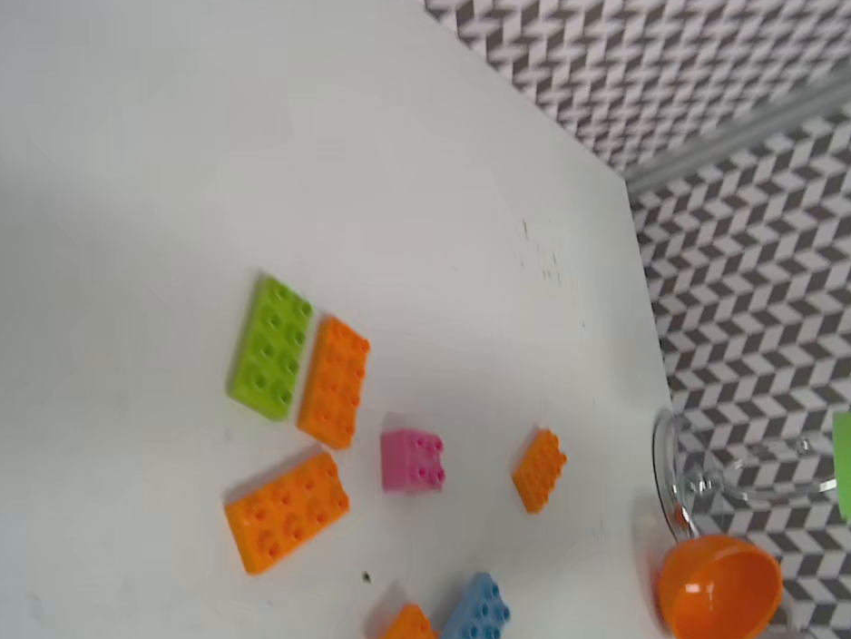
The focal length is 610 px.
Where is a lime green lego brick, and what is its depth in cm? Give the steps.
Pixel: (266, 368)
Endpoints: (255, 409), (290, 290)
Span in pixels = √((290 − 255)² + (409 − 290)²) = 124 px
Physical span ≈ 6.4 cm
Depth = focal length × physical span ÷ span in pixels = 610 × 6.4 ÷ 124 = 31.5 cm
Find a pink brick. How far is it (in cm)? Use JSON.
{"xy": [411, 451], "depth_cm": 35.2}
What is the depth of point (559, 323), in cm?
57.2
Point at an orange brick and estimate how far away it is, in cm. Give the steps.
Pixel: (297, 504)
Endpoints: (271, 481), (305, 541)
Span in pixels = √((305 − 271)² + (541 − 481)²) = 69 px
Physical span ≈ 3.2 cm
Depth = focal length × physical span ÷ span in pixels = 610 × 3.2 ÷ 69 = 28.3 cm
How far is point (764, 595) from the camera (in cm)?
55.2
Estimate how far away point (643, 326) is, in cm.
72.2
